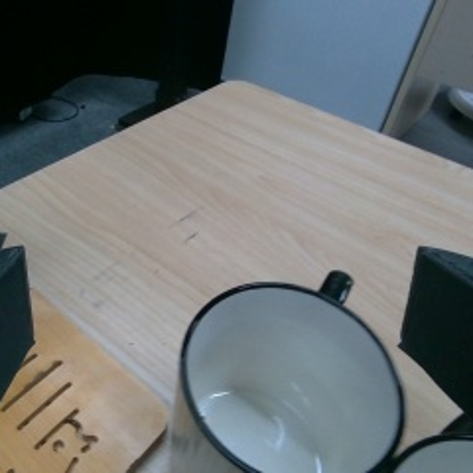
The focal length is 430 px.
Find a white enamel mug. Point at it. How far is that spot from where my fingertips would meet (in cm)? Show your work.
Where the fingertips would meet: at (211, 261), depth ≈ 11.2 cm
White enamel mug: at (294, 393), depth ≈ 22.7 cm
Forward = object depth − fingertip depth = 22.7 − 11.2 = 11.5 cm
Right of the fingertips ≈ 5.3 cm
Down from the fingertips ≈ 7.7 cm
Total distance = √(forward² + right² + down²) = √(11.5² + 5.3² + 7.7²) = 14.8 cm
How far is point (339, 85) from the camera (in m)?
1.56
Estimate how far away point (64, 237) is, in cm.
35.4
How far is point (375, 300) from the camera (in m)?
0.32
